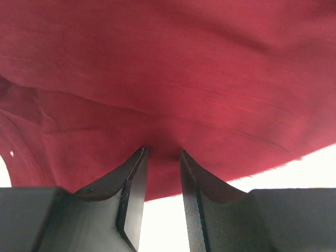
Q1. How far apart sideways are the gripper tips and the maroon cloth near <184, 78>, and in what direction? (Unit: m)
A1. Right by 0.013 m.

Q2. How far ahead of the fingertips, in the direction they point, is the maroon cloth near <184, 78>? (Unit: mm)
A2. 18 mm.

